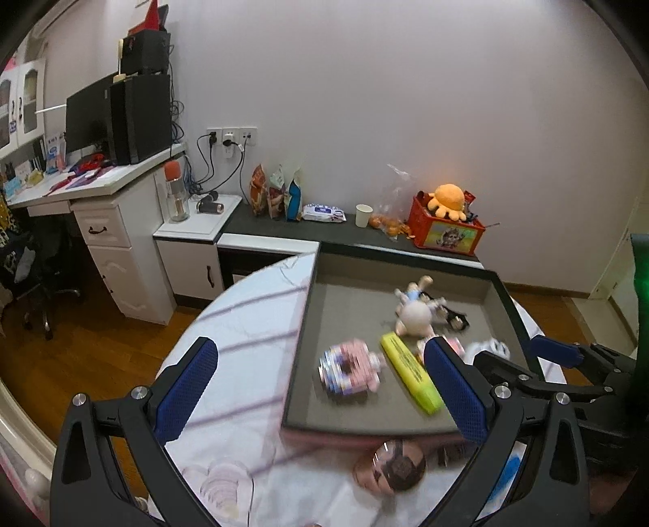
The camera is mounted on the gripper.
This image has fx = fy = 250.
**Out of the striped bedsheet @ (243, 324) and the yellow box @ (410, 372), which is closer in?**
yellow box

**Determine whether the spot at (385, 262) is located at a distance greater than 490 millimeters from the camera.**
No.

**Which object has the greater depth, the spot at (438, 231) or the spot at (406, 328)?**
spot at (438, 231)

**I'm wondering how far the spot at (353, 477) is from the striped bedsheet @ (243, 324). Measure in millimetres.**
205

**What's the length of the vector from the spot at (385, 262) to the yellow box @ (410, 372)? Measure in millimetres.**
156

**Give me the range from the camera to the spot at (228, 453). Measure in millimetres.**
164

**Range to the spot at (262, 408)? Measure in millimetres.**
205

